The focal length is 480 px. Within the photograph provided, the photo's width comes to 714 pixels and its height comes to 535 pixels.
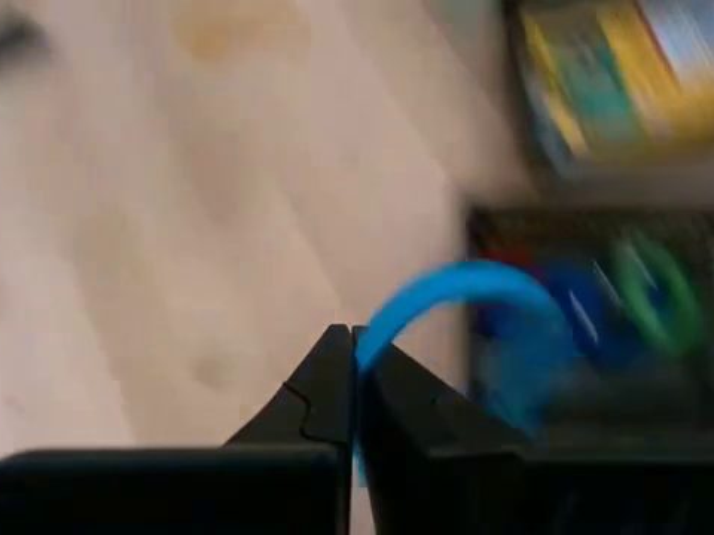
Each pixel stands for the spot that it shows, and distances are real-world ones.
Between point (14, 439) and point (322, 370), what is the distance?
287 mm

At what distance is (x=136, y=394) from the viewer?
27.2cm

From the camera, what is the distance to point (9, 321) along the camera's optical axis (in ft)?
0.93

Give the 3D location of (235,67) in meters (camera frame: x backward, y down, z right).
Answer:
(-0.316, -0.134, -0.082)

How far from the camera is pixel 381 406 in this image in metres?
0.08

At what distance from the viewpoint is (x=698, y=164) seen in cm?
28.7

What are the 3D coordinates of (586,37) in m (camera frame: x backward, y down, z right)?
(-0.286, -0.130, 0.129)

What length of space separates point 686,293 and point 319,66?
9.79 inches

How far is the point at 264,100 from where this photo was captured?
0.31 meters

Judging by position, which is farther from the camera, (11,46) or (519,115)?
(11,46)

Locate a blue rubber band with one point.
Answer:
(460, 318)

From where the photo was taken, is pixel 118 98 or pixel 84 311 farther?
pixel 118 98

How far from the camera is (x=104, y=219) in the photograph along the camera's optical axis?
29.6cm

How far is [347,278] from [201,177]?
0.11 meters

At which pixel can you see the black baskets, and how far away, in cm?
(607,378), 26.7 cm

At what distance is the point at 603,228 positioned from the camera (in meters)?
0.27

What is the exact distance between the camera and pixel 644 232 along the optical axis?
267mm

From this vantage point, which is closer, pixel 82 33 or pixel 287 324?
pixel 287 324

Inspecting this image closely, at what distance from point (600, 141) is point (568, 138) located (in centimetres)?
1.6
